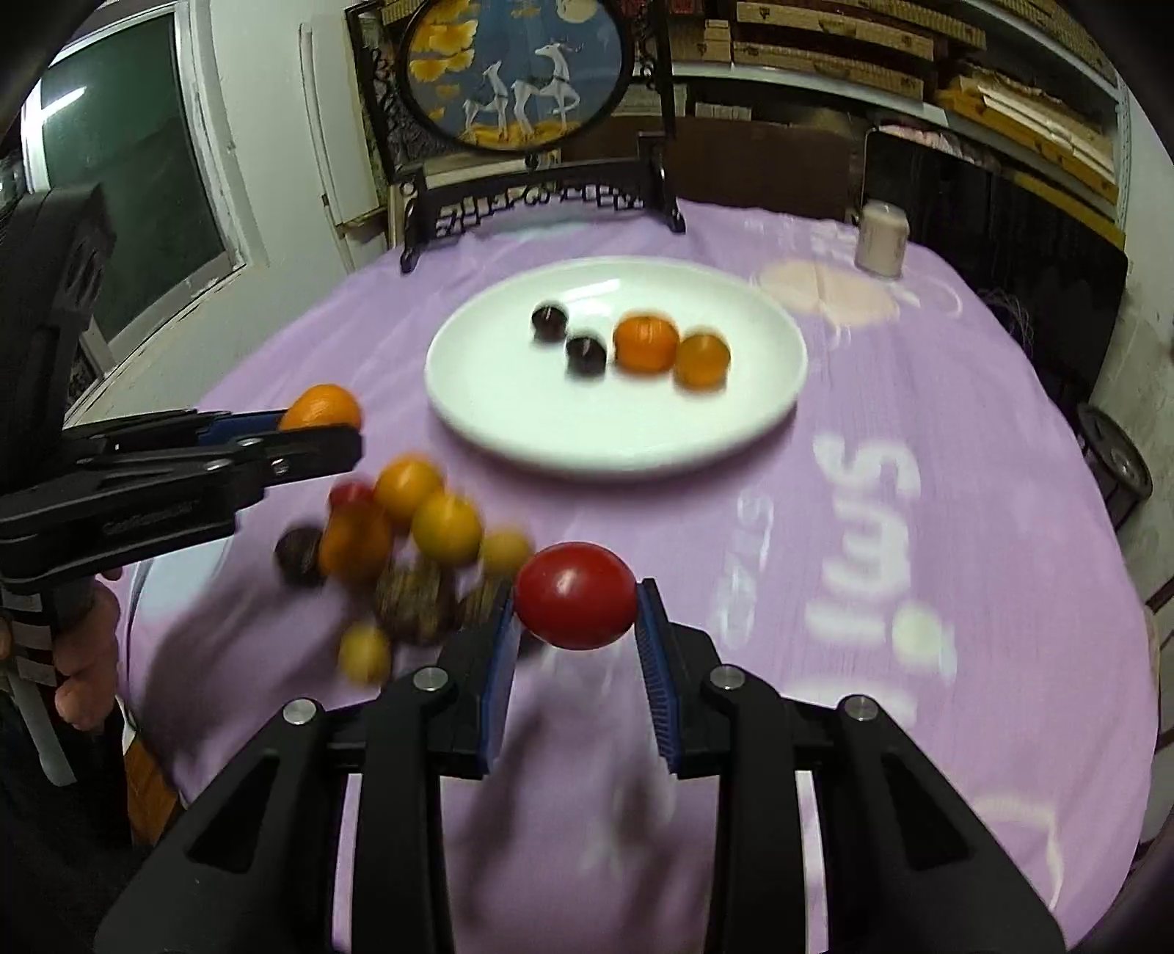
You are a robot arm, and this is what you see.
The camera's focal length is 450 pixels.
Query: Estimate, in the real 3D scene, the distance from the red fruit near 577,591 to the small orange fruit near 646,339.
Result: 212 mm.
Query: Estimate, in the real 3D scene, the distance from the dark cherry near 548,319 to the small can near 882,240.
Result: 424 mm.
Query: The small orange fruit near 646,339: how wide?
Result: 42 mm.
